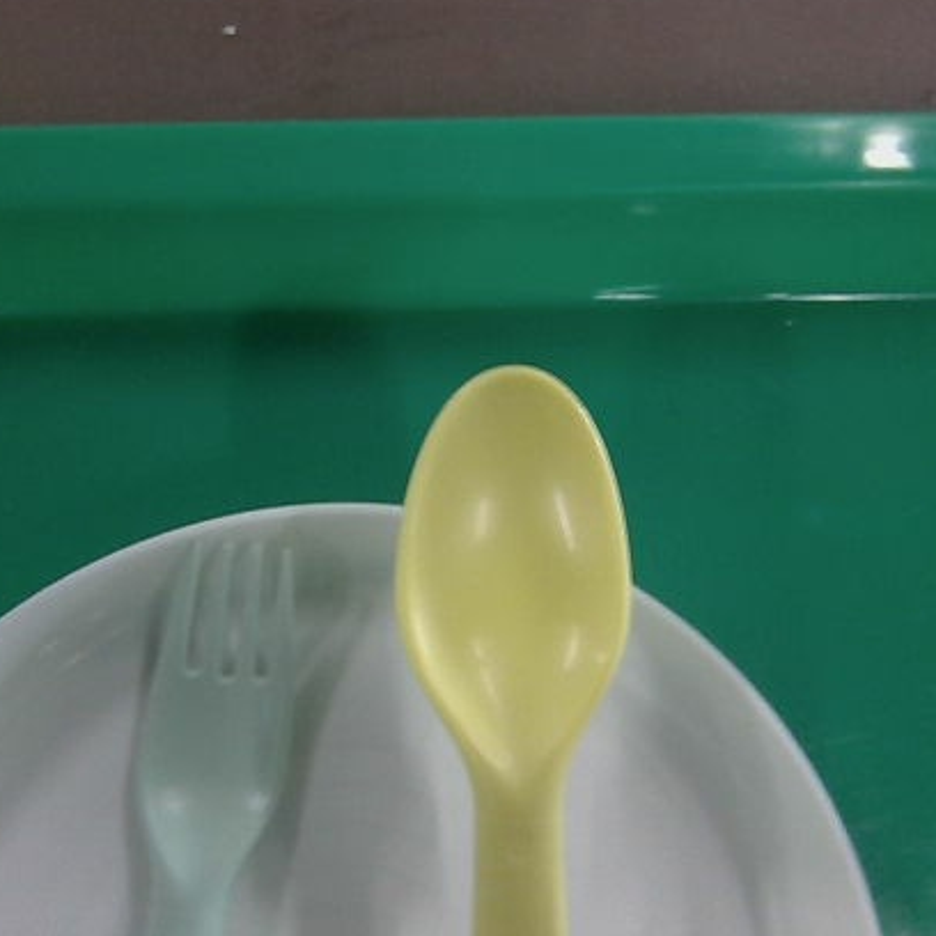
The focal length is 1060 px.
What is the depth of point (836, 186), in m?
0.184
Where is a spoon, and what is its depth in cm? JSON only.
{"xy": [512, 547], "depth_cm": 16.2}
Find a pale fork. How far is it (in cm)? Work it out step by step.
Pixel: (221, 691)
Edges: (137, 771), (281, 782)
Size in the image = √((281 − 137)² + (782 − 771)²) = 144 px
Physical size ≈ 2.5 cm
Depth = focal length × physical size / size in the image = 1060 × 2.5 / 144 = 18.4 cm
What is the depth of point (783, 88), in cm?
22.2
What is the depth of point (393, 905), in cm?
19.0
